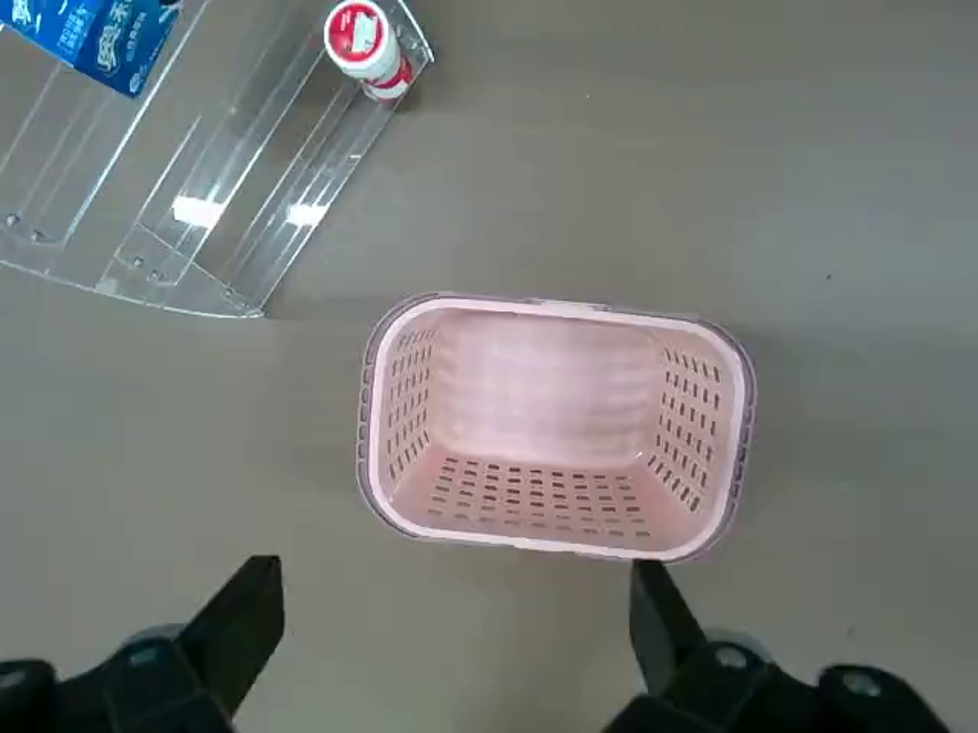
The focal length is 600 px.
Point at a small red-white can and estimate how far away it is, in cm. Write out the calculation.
Pixel: (358, 34)
Edges: (339, 64), (395, 36)
Size in pixels = √((395 − 339)² + (64 − 36)²) = 63 px
Actual size ≈ 5.1 cm
Distance = focal length × actual size / size in pixels = 600 × 5.1 / 63 = 48.6 cm
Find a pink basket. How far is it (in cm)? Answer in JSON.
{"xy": [535, 423], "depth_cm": 63.0}
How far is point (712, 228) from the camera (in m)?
0.595
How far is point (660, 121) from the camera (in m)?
0.580
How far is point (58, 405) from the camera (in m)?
0.654
